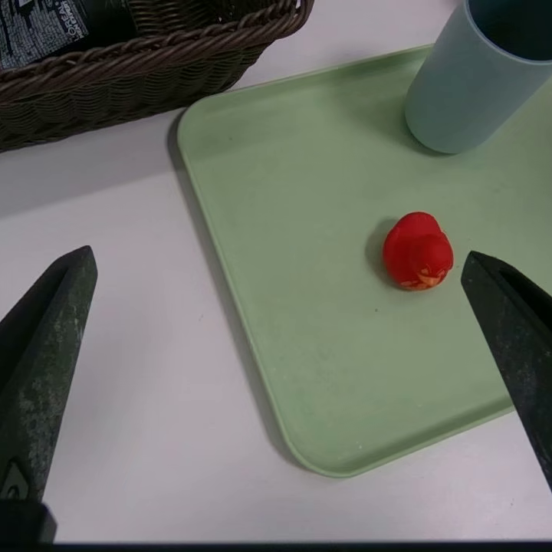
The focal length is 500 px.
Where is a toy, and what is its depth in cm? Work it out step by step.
Pixel: (418, 251)
Edge pixels: (399, 219), (433, 287)
Span in pixels = √((433 - 399)² + (287 - 219)²) = 76 px
Real span ≈ 5.0 cm
Depth = focal length · real span / span in pixels = 500 · 5.0 / 76 = 32.9 cm
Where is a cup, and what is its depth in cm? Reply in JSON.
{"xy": [489, 73], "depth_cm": 28.0}
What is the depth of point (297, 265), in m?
0.33
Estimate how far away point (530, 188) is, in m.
0.36
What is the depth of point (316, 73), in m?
0.37
